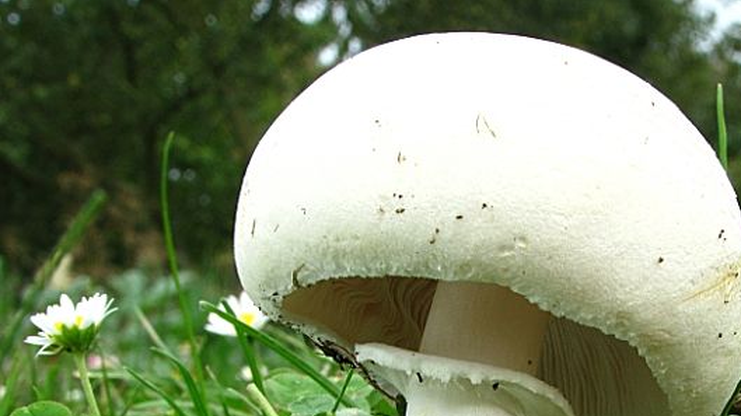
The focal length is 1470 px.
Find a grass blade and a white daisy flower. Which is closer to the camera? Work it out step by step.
Grass blade: at (174, 255), depth ≈ 36.5 cm
White daisy flower: at (70, 324), depth ≈ 30.6 cm
Comparison: 30.6 < 36.5
Answer: white daisy flower
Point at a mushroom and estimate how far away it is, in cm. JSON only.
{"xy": [504, 269], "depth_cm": 23.0}
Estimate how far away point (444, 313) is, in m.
0.268
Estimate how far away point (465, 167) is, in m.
0.229
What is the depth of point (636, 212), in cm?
23.2
